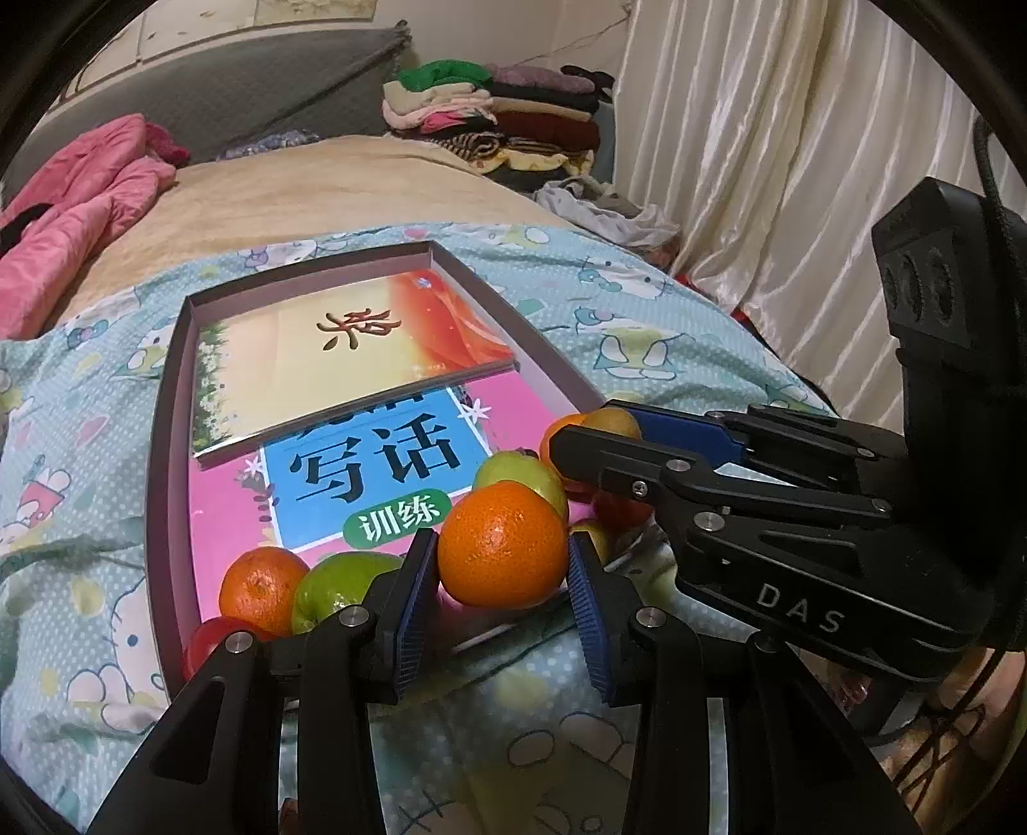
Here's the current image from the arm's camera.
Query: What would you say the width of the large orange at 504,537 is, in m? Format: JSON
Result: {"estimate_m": 0.037}
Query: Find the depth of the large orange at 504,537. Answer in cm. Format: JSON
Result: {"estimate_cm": 10.4}
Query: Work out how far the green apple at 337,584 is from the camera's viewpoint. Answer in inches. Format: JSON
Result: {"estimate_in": 4.0}
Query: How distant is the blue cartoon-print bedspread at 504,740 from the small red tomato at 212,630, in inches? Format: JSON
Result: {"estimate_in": 4.3}
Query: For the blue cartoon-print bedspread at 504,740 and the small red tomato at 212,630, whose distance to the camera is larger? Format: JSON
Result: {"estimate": "blue cartoon-print bedspread"}
